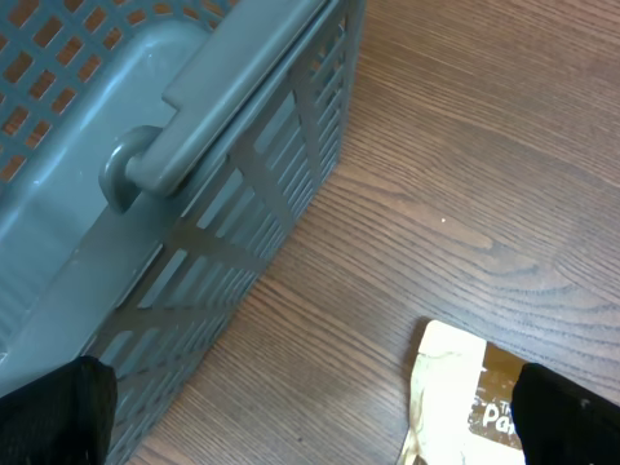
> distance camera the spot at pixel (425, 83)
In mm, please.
The camera is 382 mm from the spot at pixel (425, 83).
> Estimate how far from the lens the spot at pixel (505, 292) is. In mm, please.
Its depth is about 338 mm.
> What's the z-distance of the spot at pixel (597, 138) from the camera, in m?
The camera is 0.354 m from the spot at pixel (597, 138).
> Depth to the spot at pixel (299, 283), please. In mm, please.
About 360 mm.
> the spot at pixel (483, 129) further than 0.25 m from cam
Yep.
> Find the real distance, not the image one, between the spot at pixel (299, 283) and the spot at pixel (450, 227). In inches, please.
5.4 in
